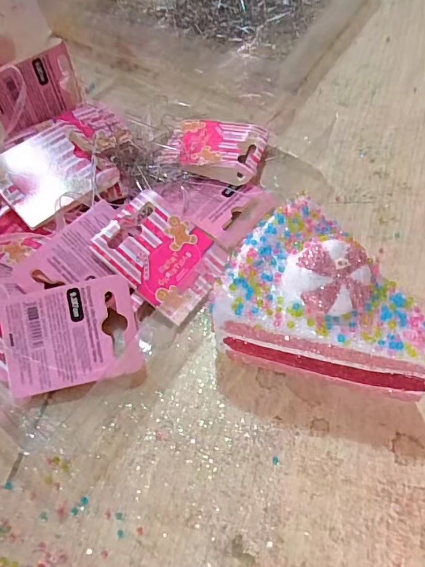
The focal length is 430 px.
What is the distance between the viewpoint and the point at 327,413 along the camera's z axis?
183 mm

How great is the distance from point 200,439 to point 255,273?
0.07 meters

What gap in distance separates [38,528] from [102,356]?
6.9cm

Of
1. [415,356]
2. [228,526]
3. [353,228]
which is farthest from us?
[353,228]

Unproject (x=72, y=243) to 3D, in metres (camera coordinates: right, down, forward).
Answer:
(-0.069, -0.020, 0.207)

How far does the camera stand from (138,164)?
240 mm

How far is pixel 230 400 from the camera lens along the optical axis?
188 millimetres

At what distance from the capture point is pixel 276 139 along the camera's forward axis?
26.1cm

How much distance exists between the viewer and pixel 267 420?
183 millimetres

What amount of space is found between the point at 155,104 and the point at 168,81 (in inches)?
0.96

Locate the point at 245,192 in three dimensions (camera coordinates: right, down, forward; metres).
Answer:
(0.018, -0.050, 0.236)

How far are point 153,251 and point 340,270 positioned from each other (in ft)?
0.32

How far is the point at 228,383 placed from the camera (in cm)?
19.1

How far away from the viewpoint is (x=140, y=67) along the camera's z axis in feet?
0.99

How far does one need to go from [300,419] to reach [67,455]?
0.10 metres

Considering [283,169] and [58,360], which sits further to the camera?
[283,169]

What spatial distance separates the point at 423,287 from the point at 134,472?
0.16 metres

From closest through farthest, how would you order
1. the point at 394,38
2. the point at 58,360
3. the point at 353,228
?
the point at 58,360 → the point at 353,228 → the point at 394,38

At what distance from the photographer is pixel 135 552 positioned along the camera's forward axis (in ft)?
0.53

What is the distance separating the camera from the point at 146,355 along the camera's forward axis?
197 mm

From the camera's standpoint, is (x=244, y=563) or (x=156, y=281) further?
(x=156, y=281)

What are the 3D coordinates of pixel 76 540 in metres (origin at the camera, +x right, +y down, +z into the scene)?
(-0.052, 0.098, 0.164)
